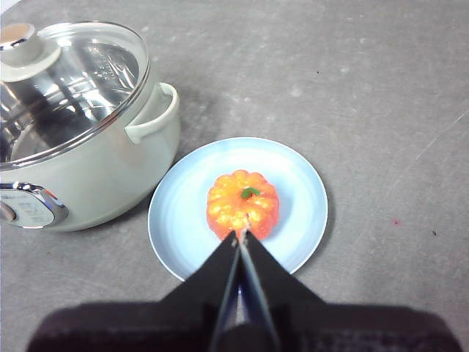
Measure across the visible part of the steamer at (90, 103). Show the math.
Actual size: about 25.1 cm
Opposite edges: (90, 21), (90, 227)
Size in the image = 227 - 21 = 206 px
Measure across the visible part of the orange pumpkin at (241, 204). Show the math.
Actual size: about 7.4 cm
Opposite edges: (207, 204), (279, 204)
Size in the image = 279 - 207 = 72 px
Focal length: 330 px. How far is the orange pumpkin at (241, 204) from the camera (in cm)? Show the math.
Depth = focal length * actual size / size in the image = 330 * 7.4 / 72 = 33.9 cm
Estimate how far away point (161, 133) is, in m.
0.354
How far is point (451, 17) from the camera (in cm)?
55.8
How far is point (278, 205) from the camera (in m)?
0.353
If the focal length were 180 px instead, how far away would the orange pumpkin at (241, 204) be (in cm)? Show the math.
Depth = focal length * actual size / size in the image = 180 * 7.4 / 72 = 18.5 cm
